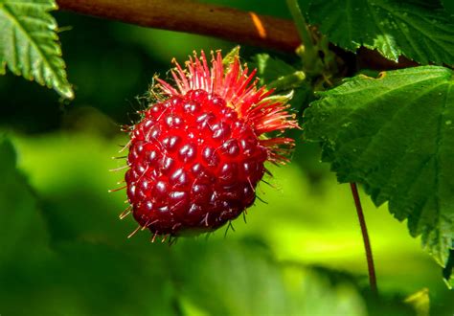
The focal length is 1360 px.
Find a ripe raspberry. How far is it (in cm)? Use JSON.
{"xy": [203, 147], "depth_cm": 17.2}
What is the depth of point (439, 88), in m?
0.17
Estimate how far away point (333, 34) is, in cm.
17.8
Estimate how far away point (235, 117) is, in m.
0.18
